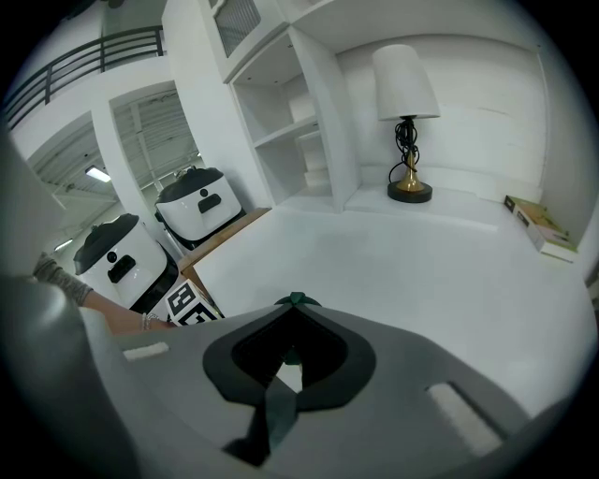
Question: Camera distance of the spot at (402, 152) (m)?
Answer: 0.301

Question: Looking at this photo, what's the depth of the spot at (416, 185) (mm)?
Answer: 301

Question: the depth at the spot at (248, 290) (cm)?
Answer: 24.6

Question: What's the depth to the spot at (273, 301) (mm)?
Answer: 213

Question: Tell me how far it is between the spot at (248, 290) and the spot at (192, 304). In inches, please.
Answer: 4.0

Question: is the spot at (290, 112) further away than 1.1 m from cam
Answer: Nope.

